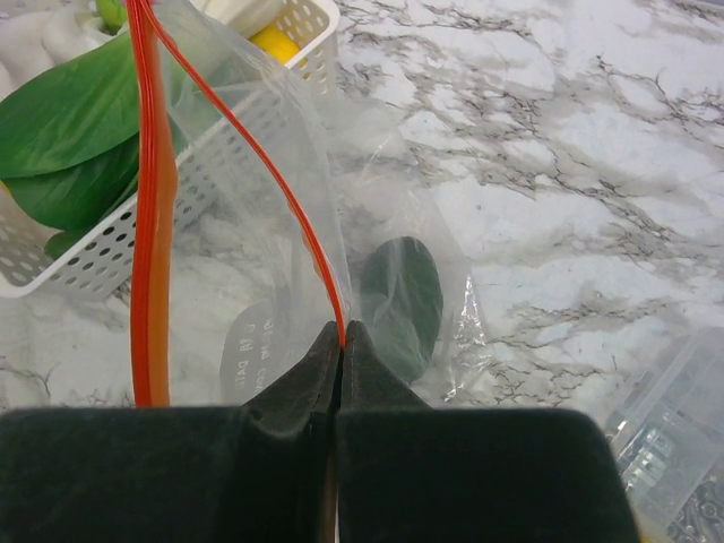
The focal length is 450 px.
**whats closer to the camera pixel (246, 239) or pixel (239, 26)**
pixel (239, 26)

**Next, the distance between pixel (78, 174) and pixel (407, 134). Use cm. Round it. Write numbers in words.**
twenty-five centimetres

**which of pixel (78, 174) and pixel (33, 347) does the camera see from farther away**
pixel (33, 347)

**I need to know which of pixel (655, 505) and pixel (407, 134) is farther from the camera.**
pixel (407, 134)

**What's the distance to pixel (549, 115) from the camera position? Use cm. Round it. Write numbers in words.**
thirty-eight centimetres

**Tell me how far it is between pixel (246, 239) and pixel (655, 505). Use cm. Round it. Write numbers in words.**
thirty-four centimetres

